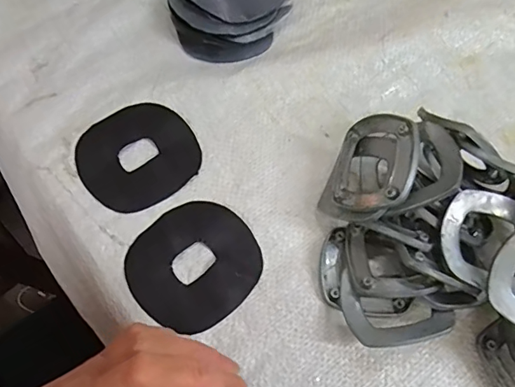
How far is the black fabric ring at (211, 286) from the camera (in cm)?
30.0
